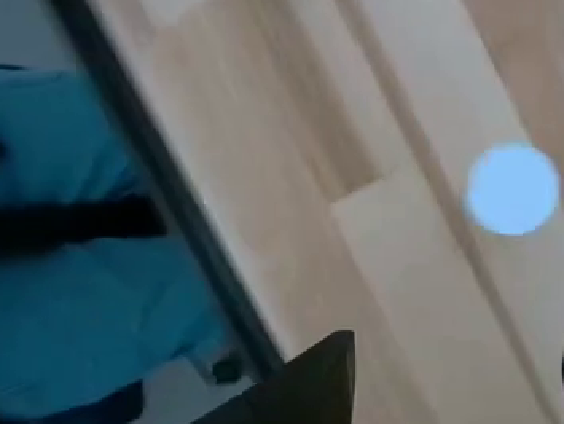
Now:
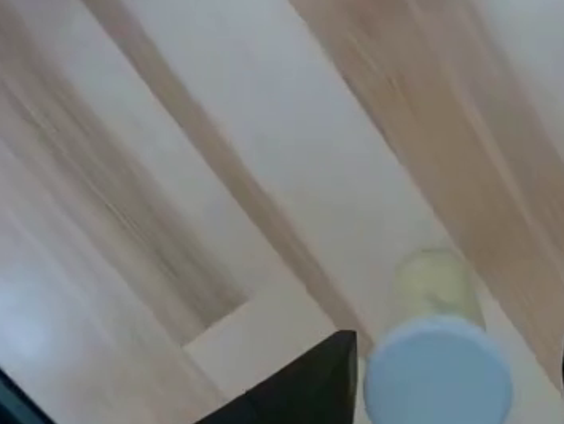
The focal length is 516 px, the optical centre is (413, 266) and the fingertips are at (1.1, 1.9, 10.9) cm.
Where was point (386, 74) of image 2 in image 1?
[508, 36]
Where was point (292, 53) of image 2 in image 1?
[446, 11]
